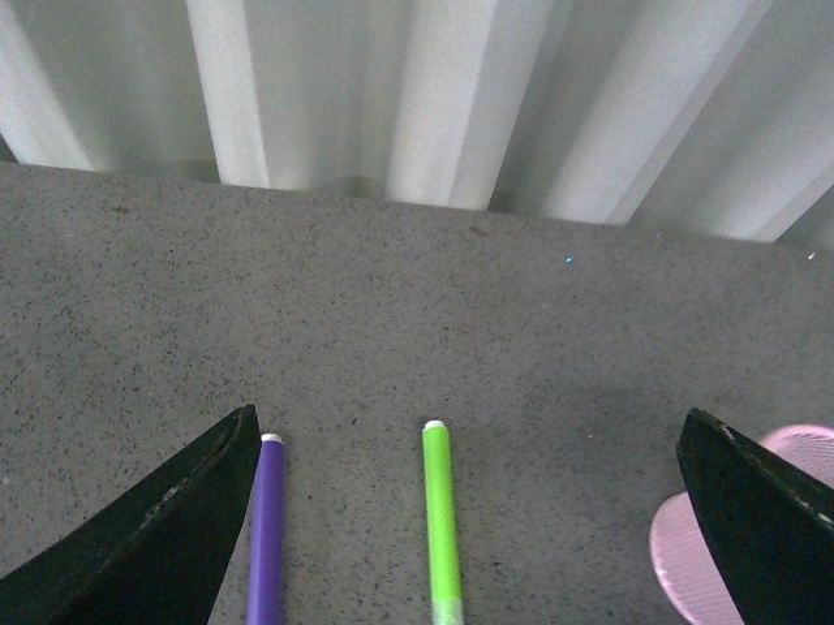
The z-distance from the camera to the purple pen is 27.3 cm.
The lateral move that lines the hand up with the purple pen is 8.8 cm left.
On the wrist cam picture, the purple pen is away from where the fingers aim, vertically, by 15.0 cm down.
